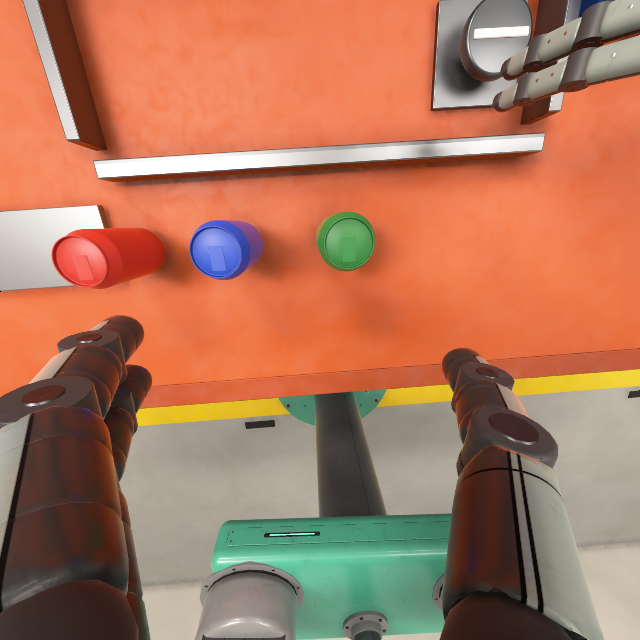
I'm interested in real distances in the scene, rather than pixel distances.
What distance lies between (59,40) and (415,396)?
58.99 inches

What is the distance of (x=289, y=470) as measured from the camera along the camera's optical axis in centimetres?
153.3

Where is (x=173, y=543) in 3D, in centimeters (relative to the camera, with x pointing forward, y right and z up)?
(168.4, -88.7, -135.3)

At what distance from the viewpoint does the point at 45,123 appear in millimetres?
328

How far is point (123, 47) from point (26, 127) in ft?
0.493

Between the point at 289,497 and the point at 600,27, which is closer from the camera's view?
the point at 600,27

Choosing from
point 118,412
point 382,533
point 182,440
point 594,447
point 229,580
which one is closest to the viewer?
point 118,412

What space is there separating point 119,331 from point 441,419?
63.81 inches

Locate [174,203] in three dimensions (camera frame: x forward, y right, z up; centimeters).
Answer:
(36.2, -18.9, 15.2)

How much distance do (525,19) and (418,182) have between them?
0.167 m

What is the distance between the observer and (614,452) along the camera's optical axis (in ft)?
5.221

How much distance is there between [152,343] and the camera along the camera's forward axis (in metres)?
0.424

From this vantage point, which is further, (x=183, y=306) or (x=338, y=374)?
(x=338, y=374)

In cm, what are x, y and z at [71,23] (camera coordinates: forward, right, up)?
(29.7, -26.6, 31.7)

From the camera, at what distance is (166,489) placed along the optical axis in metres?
1.540

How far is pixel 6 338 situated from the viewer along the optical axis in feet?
1.352

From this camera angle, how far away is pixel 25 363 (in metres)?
0.426

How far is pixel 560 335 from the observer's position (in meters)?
0.450

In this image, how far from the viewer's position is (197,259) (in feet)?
0.896

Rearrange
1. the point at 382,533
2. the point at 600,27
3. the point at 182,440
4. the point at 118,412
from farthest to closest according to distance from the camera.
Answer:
the point at 182,440, the point at 382,533, the point at 600,27, the point at 118,412

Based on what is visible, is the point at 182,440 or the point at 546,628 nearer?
the point at 546,628

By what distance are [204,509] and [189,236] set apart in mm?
1787

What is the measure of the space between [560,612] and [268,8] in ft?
1.546
